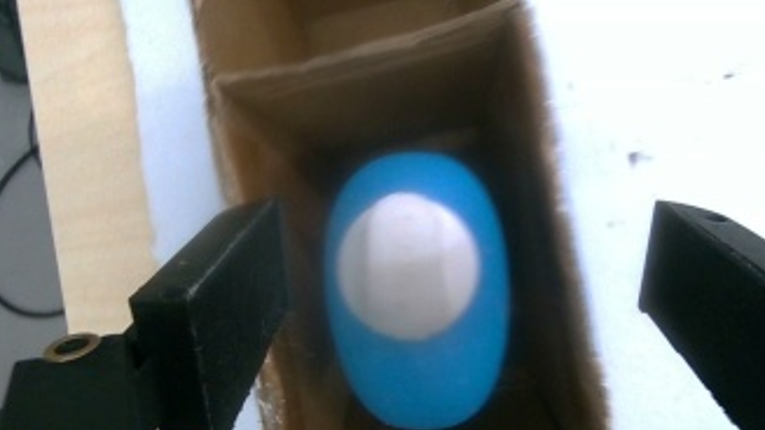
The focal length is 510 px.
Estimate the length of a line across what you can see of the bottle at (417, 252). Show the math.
Physical size ≈ 7.8 cm
Opposite edges: (417, 153), (417, 426)
Size in pixels = 426 − 153 = 273 px
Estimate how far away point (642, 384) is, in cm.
29.3
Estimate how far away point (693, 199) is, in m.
0.298
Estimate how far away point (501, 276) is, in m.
0.143
